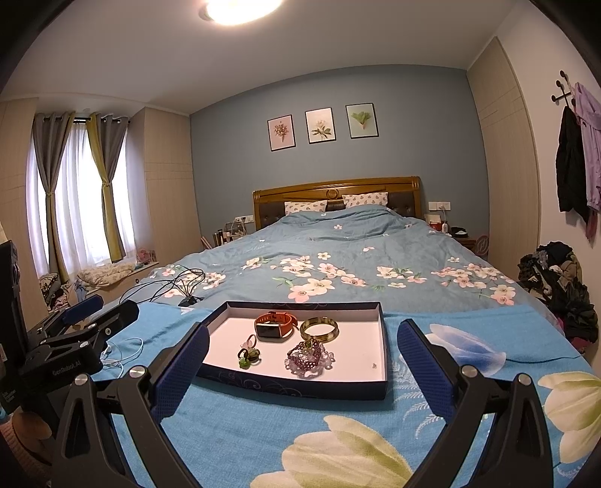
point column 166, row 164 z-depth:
2306mm
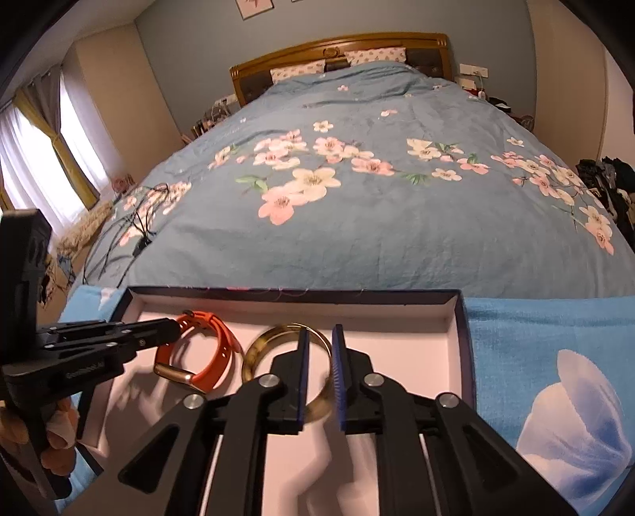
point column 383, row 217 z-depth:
319mm
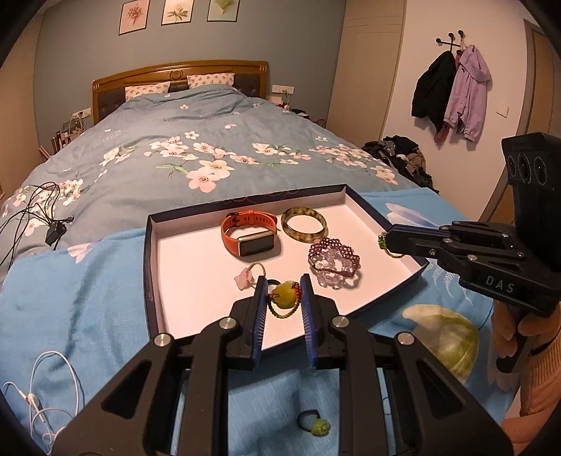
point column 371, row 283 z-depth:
228mm
